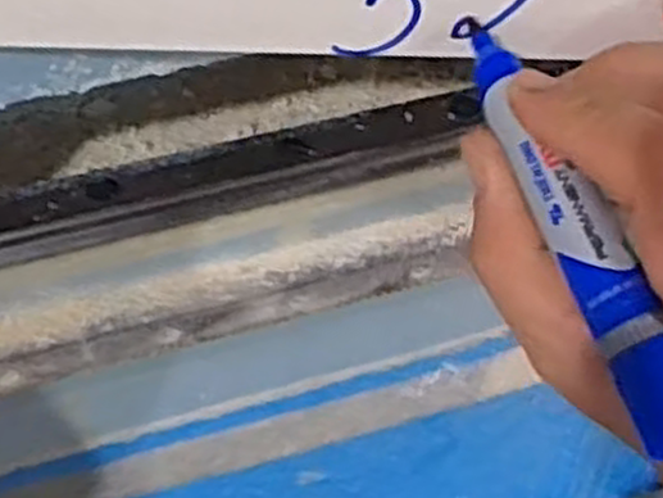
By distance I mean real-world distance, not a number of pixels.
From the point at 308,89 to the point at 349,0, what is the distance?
21.9 cm

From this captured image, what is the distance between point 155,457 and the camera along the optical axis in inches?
21.87

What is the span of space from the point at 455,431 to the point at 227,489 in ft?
0.461

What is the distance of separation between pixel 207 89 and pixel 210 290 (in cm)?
11.1

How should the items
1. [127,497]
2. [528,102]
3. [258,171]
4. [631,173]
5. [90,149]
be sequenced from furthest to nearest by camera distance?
[127,497], [90,149], [258,171], [528,102], [631,173]

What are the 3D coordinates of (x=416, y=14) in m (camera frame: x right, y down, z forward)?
(0.023, -0.064, 0.271)

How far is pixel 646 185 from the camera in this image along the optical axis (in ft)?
0.692

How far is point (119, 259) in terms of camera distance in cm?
43.6

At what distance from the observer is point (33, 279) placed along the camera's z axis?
431mm

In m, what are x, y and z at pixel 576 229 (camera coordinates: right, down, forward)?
(0.059, -0.005, 0.236)

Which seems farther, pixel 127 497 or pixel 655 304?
pixel 127 497

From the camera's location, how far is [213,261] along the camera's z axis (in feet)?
1.480

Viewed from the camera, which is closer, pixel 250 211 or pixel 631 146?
pixel 631 146

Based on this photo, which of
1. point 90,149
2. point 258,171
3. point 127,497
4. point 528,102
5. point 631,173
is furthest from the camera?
point 127,497

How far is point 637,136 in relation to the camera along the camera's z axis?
0.213 metres

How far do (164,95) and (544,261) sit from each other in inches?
11.46

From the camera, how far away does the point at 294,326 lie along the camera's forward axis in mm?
534

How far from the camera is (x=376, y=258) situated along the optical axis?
451 mm

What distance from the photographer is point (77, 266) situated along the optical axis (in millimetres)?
432

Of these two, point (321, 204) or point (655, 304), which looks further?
point (321, 204)

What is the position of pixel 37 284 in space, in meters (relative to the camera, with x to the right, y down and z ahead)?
(-0.125, 0.015, 0.434)

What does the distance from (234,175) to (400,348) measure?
6.97 inches

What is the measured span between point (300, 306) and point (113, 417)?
0.443ft
